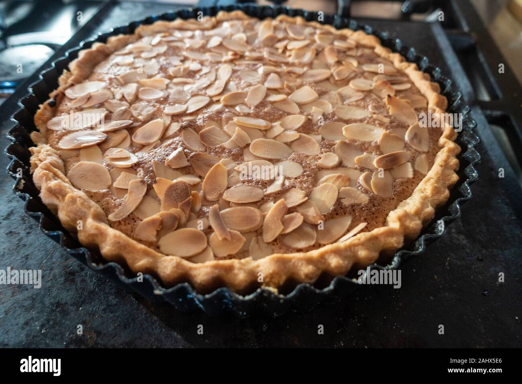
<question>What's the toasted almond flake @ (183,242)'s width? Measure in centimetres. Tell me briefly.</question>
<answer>The toasted almond flake @ (183,242) has a width of 1.4 cm.</answer>
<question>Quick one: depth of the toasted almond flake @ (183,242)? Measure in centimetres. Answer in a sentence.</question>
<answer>The estimated depth of the toasted almond flake @ (183,242) from the camera is 22.3 cm.</answer>
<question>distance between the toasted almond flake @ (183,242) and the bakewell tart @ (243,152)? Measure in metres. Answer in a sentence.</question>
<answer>The toasted almond flake @ (183,242) and the bakewell tart @ (243,152) are 0.067 m apart.</answer>
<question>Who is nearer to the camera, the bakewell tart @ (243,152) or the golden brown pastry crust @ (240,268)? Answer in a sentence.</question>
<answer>Looking at the bakewell tart @ (243,152) and the golden brown pastry crust @ (240,268), what sits nearer the lens is the golden brown pastry crust.</answer>
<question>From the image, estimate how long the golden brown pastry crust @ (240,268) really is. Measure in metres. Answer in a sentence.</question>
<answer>The actual length of the golden brown pastry crust @ (240,268) is close to 0.200 m.</answer>
